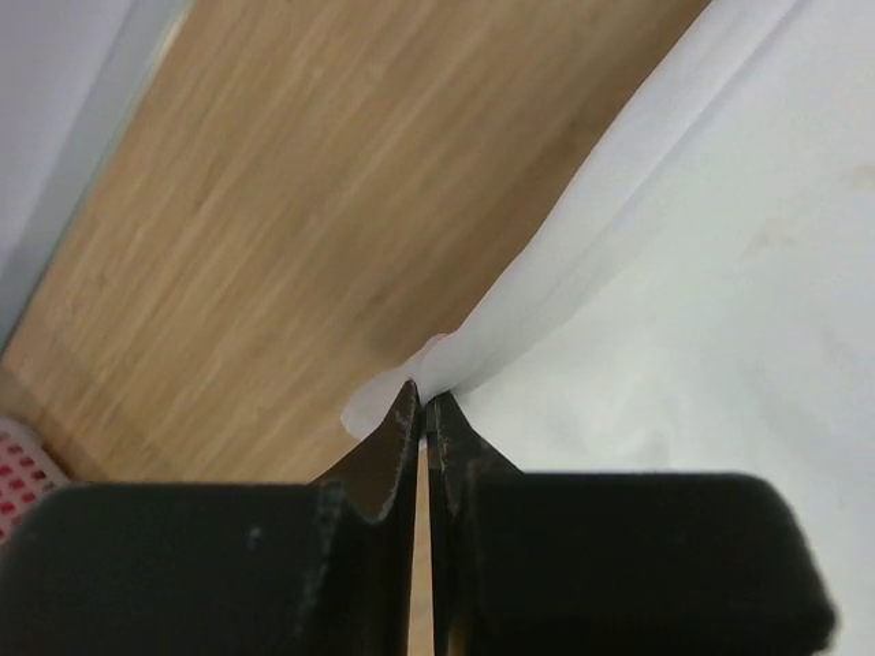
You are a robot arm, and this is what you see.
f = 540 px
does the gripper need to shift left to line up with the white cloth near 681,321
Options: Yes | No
No

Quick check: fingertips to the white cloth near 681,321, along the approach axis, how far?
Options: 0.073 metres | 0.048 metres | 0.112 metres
0.048 metres

